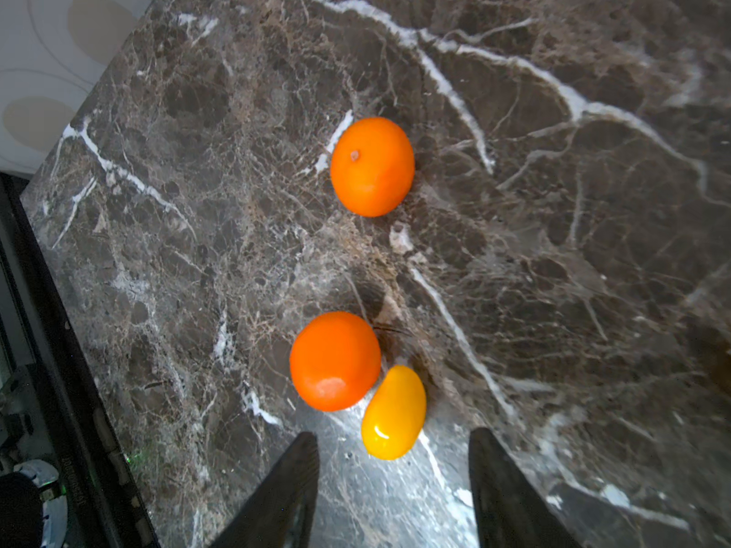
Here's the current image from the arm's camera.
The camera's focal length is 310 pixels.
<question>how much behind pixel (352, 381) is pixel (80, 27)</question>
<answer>7.0 in</answer>
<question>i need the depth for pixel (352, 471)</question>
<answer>6.3 in</answer>
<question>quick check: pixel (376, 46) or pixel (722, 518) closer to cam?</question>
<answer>Pixel (722, 518)</answer>
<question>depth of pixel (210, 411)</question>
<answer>8.0 in</answer>
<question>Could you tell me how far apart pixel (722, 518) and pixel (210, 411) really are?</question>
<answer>9.8 in</answer>
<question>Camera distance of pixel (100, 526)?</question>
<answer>8.8 in</answer>
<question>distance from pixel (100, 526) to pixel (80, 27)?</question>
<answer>15.5 in</answer>
